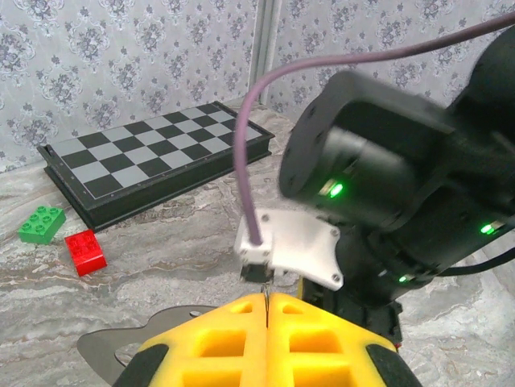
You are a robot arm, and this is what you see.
Q: Considering only the vertical axis of the image, is the chessboard at (117, 172) down or up from the red block at (84, 249)?
A: Up
Q: Would the fingers be to the right of the chessboard at (117, 172) in this picture? Answer yes or no.
A: Yes
Q: The green block at (43, 223) moves left: farther from gripper? Answer yes or no.
A: Yes
Q: Which way along the left-right axis of the frame is the hand from the red block at (84, 249)?
A: Right
